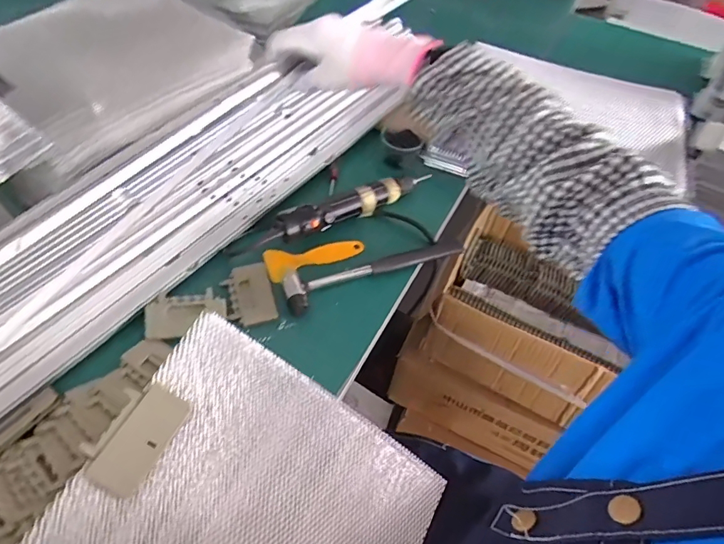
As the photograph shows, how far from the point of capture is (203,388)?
43.9 cm

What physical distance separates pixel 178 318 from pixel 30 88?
0.383m

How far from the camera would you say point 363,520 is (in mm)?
484

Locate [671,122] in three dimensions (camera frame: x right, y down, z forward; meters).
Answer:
(0.441, -0.213, 0.663)

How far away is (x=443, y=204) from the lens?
71.2cm

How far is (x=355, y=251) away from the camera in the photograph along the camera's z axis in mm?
627

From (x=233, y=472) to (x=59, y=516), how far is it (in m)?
0.135

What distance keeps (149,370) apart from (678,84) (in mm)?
1024

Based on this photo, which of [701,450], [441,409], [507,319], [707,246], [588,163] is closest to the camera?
[701,450]

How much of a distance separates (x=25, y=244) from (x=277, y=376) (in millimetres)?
306

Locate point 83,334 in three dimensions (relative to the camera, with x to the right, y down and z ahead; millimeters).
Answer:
(-301, 67, 503)

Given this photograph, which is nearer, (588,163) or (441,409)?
(588,163)

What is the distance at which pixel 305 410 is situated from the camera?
1.576 feet

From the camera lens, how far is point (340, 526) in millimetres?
470

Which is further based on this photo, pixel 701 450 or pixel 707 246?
pixel 707 246

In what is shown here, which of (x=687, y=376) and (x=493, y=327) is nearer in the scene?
(x=687, y=376)

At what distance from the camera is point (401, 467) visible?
512 mm

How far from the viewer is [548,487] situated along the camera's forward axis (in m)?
0.314

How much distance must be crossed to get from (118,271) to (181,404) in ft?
0.685

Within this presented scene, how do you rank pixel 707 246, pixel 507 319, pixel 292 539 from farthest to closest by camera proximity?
1. pixel 507 319
2. pixel 292 539
3. pixel 707 246

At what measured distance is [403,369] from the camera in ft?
2.959

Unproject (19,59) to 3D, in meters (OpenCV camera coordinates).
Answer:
(-0.455, -0.282, 0.616)

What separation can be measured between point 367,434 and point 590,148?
1.163 ft
